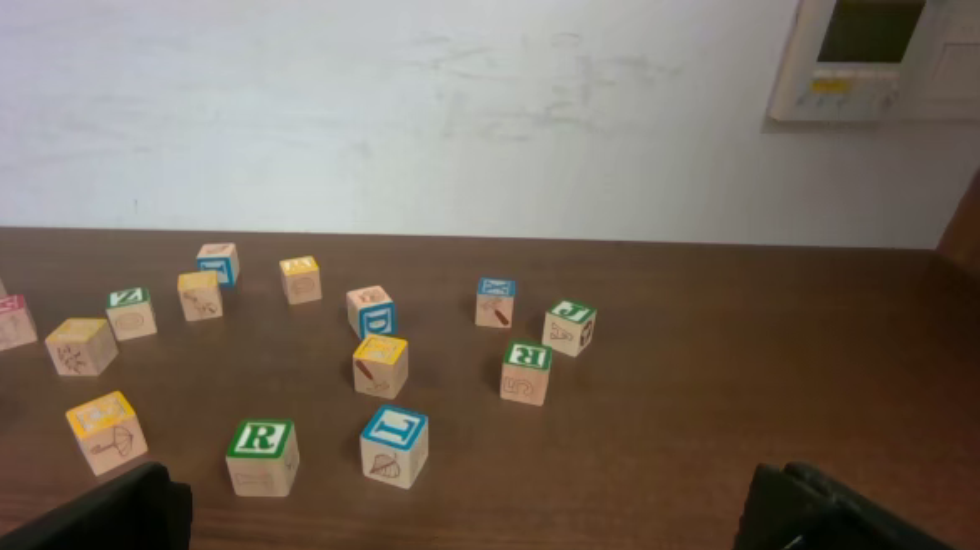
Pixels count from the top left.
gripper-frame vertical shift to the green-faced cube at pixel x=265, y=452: Down: 127mm.
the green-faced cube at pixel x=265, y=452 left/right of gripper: Left.
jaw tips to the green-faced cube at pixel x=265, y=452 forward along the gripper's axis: 160mm.
